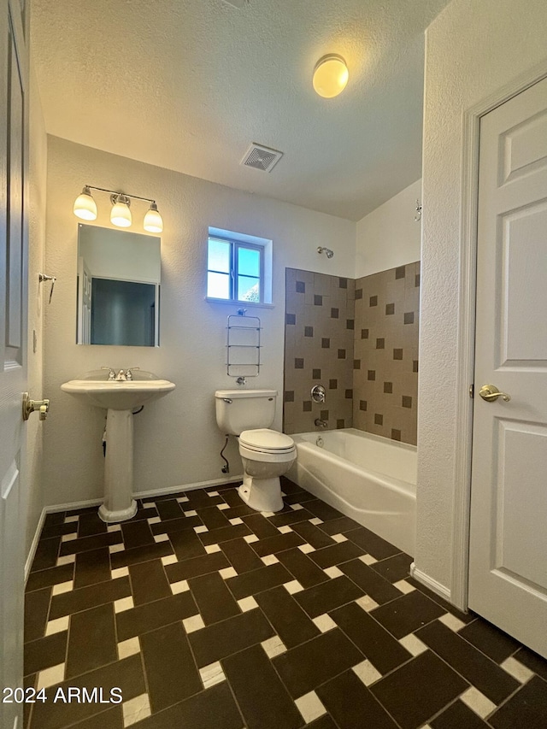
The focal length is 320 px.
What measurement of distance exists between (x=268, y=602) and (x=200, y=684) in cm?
39

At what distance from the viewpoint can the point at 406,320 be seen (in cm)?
259

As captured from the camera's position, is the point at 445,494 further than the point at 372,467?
No

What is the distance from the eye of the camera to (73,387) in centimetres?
177

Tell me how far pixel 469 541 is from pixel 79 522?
209cm

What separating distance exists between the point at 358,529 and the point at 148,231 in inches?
93.7

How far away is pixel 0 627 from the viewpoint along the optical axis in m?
0.55

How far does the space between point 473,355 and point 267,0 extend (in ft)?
5.50

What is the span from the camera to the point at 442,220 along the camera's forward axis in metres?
1.38

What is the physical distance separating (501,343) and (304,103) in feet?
5.31

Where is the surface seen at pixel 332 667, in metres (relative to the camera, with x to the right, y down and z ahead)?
(0.19, 0.99, 1.04)

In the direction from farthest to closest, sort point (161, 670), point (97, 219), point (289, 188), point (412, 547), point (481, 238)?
point (289, 188), point (97, 219), point (412, 547), point (481, 238), point (161, 670)

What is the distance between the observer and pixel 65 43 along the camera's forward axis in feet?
4.68

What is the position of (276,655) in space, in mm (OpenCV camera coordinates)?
(10, 989, 1077)

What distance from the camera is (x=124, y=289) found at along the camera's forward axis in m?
2.18

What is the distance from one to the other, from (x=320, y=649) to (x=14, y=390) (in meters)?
1.25

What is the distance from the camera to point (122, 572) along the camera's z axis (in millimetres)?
1494

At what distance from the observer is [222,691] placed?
963 mm

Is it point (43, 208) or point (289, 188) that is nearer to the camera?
point (43, 208)

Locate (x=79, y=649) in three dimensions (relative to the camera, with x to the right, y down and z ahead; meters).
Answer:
(-0.67, 0.98, 1.09)

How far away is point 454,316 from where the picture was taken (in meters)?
1.33

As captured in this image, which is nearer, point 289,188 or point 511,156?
point 511,156

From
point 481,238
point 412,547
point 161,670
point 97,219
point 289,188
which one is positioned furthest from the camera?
point 289,188
